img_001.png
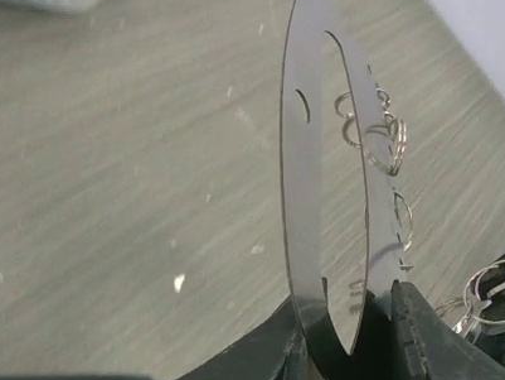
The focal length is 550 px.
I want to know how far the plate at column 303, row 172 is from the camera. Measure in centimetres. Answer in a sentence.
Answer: The camera sees the plate at column 303, row 172 at a depth of 12.6 cm.
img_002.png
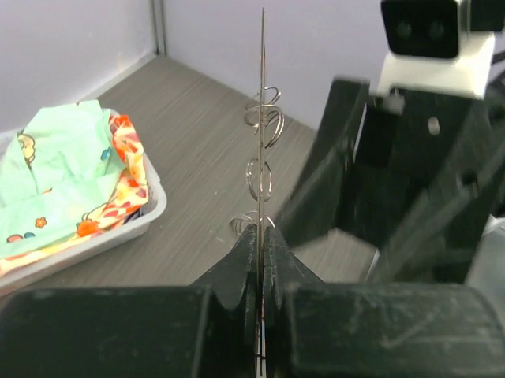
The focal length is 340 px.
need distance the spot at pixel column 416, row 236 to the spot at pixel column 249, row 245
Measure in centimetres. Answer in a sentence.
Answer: A string stretched from the spot at pixel column 416, row 236 to the spot at pixel column 249, row 245 would measure 8.0 cm.
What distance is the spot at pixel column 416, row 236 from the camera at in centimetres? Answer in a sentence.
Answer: The spot at pixel column 416, row 236 lies at roughly 14.6 cm from the camera.
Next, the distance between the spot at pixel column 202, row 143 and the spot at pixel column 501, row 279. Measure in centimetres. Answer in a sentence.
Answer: The real-world distance between the spot at pixel column 202, row 143 and the spot at pixel column 501, row 279 is approximately 67.9 cm.
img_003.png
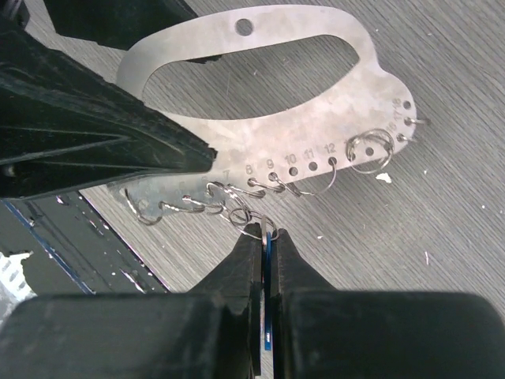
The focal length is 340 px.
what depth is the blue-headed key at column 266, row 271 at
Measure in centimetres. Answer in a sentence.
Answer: Seen from the camera, the blue-headed key at column 266, row 271 lies at a depth of 9.8 cm.
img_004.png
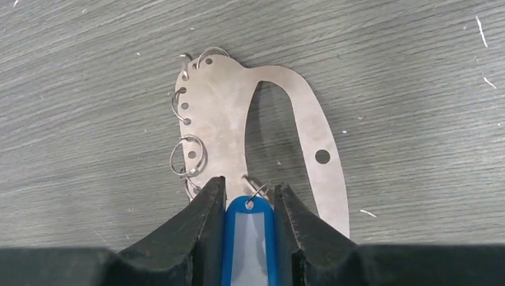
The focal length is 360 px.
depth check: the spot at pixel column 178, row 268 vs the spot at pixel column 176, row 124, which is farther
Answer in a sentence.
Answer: Of the pair the spot at pixel column 178, row 268 and the spot at pixel column 176, row 124, the one farther out is the spot at pixel column 176, row 124.
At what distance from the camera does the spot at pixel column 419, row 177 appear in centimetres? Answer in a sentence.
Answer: From where the picture was taken, the spot at pixel column 419, row 177 is about 19.7 cm away.
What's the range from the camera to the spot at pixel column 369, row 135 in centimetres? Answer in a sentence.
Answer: The depth of the spot at pixel column 369, row 135 is 20.3 cm.
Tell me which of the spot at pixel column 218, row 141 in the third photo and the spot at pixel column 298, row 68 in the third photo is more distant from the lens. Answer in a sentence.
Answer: Checking the spot at pixel column 218, row 141 in the third photo against the spot at pixel column 298, row 68 in the third photo, the farther from the camera turns out to be the spot at pixel column 298, row 68 in the third photo.
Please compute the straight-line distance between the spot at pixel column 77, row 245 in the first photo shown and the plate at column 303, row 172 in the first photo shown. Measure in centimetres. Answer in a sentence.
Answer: The 3D distance between the spot at pixel column 77, row 245 in the first photo shown and the plate at column 303, row 172 in the first photo shown comes to 25.3 cm.
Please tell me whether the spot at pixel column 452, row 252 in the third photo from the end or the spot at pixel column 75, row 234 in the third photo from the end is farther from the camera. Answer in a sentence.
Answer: Out of the spot at pixel column 452, row 252 in the third photo from the end and the spot at pixel column 75, row 234 in the third photo from the end, the one further from the camera is the spot at pixel column 75, row 234 in the third photo from the end.
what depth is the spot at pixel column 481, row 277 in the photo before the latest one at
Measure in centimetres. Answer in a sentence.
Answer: Along the camera's viewing axis, the spot at pixel column 481, row 277 in the photo before the latest one is 22.5 cm out.
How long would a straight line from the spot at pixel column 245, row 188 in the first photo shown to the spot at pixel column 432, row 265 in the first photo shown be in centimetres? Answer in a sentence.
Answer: The spot at pixel column 432, row 265 in the first photo shown lies at a distance from the spot at pixel column 245, row 188 in the first photo shown of about 18.8 cm.
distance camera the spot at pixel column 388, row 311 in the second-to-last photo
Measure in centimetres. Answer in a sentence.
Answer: The distance from the camera to the spot at pixel column 388, row 311 in the second-to-last photo is 3.3 cm.
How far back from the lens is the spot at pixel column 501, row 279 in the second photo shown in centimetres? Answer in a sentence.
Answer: In camera coordinates, the spot at pixel column 501, row 279 in the second photo shown has a depth of 65.6 cm.
